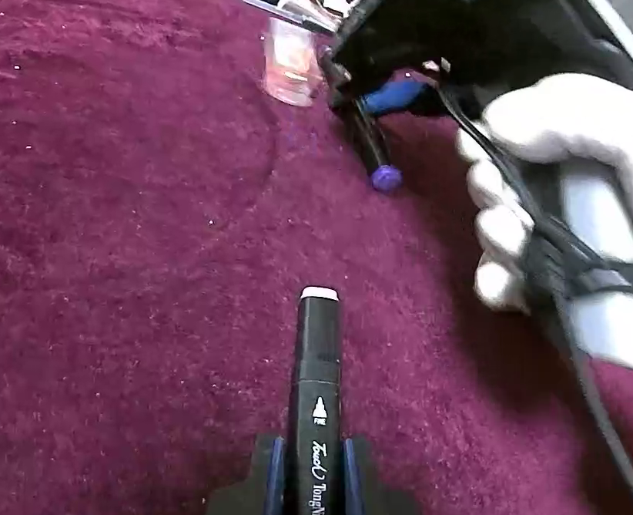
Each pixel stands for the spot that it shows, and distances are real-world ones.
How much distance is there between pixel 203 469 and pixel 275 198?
0.120 m

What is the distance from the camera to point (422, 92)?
9.76 inches

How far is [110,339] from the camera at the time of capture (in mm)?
124

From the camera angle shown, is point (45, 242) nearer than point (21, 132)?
Yes

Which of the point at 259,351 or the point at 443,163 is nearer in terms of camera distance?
the point at 259,351

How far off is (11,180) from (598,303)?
19.4cm

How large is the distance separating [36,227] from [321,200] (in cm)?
12.2

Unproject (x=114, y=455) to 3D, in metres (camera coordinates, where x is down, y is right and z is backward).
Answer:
(0.048, -0.051, -0.103)

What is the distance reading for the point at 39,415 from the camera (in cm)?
10.0

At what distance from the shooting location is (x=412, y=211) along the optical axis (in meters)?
0.248

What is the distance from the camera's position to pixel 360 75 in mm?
229

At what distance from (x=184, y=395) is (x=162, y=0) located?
29.5 cm

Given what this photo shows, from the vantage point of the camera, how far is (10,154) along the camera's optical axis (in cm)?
14.8

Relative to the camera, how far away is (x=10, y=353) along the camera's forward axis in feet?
0.347

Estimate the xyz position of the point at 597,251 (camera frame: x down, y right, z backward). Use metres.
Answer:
(-0.005, 0.083, -0.123)

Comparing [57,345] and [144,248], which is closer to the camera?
[57,345]

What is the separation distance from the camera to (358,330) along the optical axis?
0.565 ft
